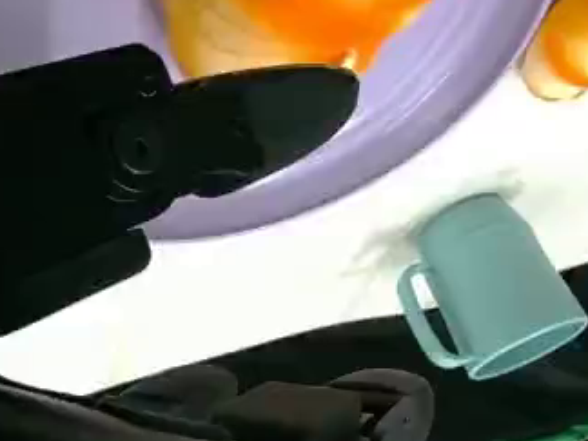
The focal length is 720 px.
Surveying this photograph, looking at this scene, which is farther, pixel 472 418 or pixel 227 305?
pixel 472 418

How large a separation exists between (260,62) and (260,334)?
1.093 feet

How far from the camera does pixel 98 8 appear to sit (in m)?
0.216

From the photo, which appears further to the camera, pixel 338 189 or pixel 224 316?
pixel 224 316

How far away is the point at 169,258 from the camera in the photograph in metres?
0.363

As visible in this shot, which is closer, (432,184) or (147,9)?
(147,9)

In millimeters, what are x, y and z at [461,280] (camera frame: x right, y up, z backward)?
(99, -36, -419)

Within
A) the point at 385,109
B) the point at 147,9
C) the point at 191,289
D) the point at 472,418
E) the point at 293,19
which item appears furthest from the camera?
the point at 472,418

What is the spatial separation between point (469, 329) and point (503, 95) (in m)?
0.136

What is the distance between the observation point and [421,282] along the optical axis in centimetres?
52.5

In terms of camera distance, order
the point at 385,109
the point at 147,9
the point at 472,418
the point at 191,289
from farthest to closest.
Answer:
the point at 472,418, the point at 191,289, the point at 385,109, the point at 147,9

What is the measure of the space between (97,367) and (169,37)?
11.22 inches

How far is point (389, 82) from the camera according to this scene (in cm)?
29.5

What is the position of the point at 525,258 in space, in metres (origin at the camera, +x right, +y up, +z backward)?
(0.135, -0.023, -0.416)

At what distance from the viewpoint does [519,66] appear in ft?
1.088

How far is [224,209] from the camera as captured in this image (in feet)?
0.997

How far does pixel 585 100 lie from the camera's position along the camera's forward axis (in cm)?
39.0

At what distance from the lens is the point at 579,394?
3.017 ft

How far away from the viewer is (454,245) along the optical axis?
428mm

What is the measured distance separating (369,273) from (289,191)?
0.183 meters

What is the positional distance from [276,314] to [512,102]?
0.211 metres

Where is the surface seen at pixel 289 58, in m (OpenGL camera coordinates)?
(-0.001, 0.043, -0.196)

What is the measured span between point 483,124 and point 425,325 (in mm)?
118
